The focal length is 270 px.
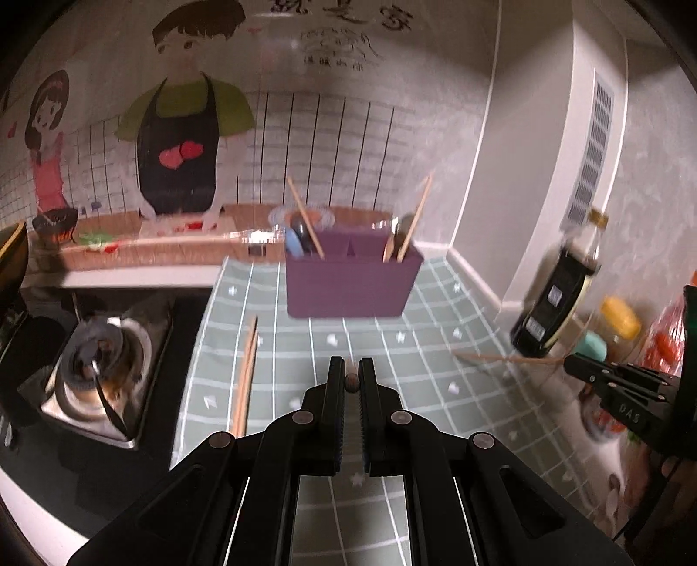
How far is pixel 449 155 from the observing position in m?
0.42

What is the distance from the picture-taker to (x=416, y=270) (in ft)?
1.20

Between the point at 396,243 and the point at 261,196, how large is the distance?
240mm

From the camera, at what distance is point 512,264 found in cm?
37.0

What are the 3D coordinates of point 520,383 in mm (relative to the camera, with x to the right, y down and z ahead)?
(251, 130, 320)

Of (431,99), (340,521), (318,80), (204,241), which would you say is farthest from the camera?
(204,241)

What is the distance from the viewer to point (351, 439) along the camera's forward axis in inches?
9.69

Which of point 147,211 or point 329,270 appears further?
point 147,211

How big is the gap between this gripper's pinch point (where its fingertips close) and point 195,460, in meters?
0.09

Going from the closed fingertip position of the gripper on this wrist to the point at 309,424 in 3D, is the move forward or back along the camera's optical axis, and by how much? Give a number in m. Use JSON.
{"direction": "back", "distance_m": 0.056}

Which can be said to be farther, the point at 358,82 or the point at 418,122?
the point at 418,122

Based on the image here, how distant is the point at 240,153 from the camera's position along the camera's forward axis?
1.198ft

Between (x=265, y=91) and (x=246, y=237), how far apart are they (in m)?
0.26

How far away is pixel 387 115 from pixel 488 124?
20.0 centimetres

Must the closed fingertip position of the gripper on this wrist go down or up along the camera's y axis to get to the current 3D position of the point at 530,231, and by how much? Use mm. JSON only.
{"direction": "up", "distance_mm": 128}

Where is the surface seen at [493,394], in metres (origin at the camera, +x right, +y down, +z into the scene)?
(0.196, 0.136, 0.310)

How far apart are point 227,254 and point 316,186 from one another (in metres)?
0.20

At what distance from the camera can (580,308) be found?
1.245ft

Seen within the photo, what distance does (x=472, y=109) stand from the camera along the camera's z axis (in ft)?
1.21

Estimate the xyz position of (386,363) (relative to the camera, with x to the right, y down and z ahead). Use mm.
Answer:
(48, 89, 339)

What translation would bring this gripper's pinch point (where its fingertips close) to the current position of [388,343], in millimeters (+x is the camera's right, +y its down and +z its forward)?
(55, 34, 238)

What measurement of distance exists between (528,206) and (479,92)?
9.63 inches

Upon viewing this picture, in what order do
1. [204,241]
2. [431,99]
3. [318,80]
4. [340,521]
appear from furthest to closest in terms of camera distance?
[204,241] > [431,99] > [318,80] > [340,521]

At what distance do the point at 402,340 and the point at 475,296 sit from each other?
0.17 metres

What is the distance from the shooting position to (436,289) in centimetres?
48.3

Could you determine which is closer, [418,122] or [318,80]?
[318,80]

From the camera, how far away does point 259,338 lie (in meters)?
0.34
